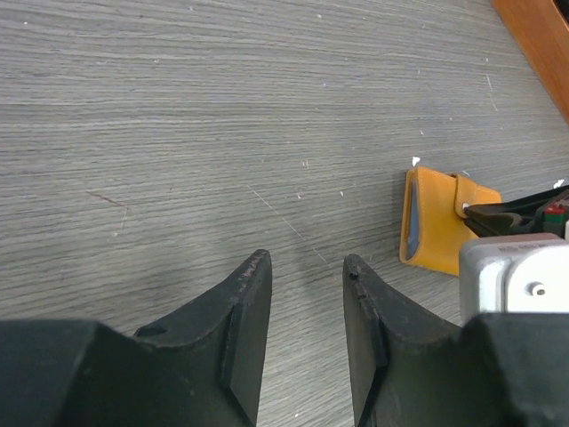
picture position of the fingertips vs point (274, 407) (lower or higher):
Higher.
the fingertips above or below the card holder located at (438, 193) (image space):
Below.
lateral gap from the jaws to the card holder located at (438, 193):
Right: 9.8 cm.
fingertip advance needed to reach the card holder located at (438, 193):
11.7 cm.
